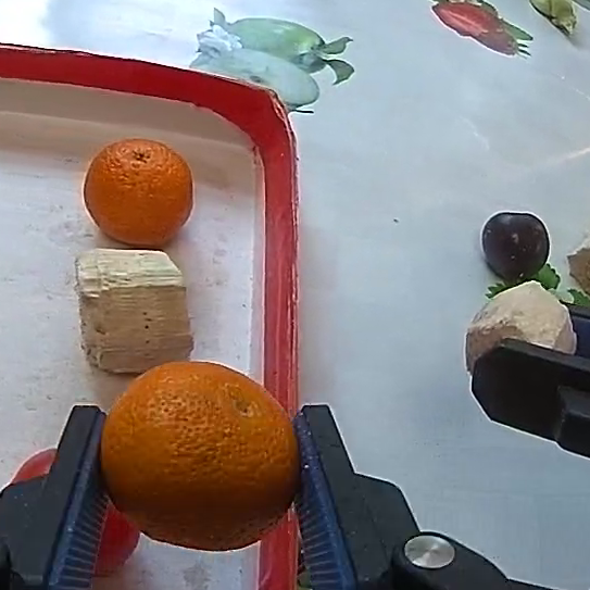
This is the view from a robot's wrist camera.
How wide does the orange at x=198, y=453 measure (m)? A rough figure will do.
Around 0.03 meters across.
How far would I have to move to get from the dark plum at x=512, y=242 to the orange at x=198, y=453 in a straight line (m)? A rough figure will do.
About 0.19 meters.
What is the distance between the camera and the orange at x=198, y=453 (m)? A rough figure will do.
It's 0.10 meters away.
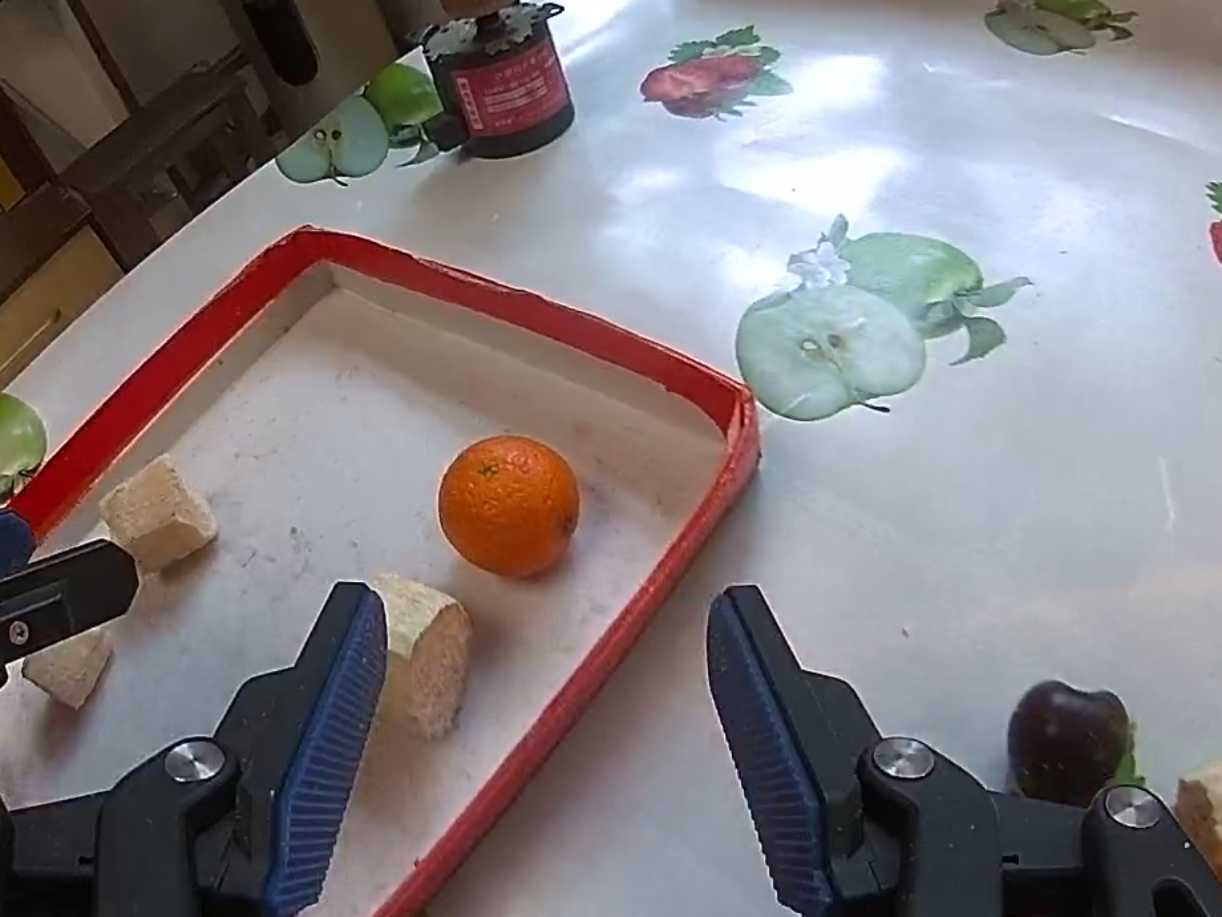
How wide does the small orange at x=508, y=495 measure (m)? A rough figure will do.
Around 0.04 meters across.
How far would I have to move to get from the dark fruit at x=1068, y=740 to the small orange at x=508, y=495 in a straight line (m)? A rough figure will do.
About 0.14 meters.
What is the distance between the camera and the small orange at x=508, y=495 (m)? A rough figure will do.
It's 0.20 meters away.
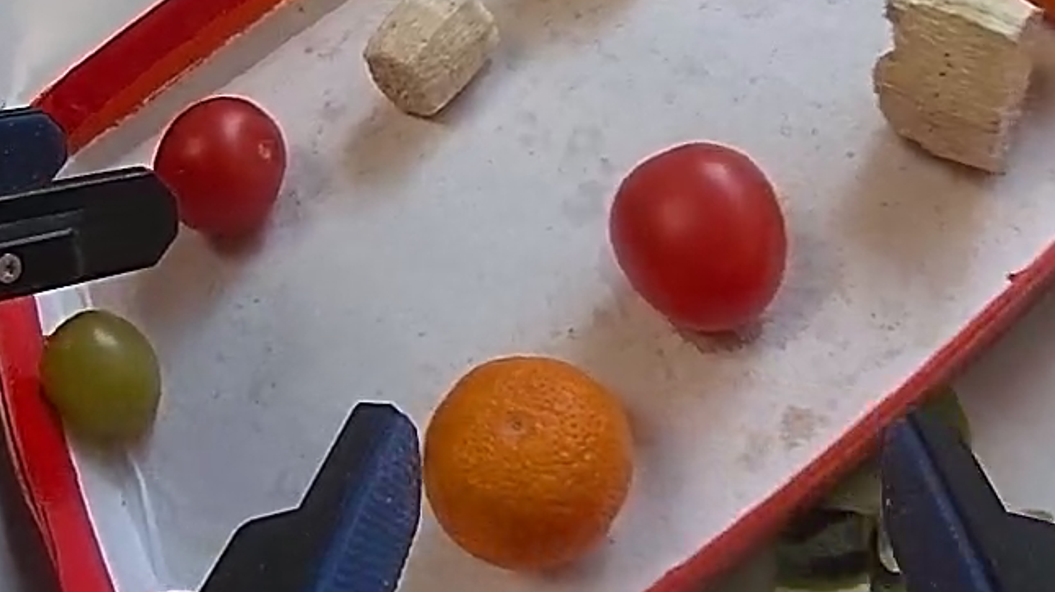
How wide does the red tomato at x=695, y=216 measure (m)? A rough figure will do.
Around 0.03 meters across.
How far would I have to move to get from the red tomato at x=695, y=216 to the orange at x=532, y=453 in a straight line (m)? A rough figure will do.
About 0.05 meters.
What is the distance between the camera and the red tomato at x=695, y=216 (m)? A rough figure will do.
It's 0.17 meters away.
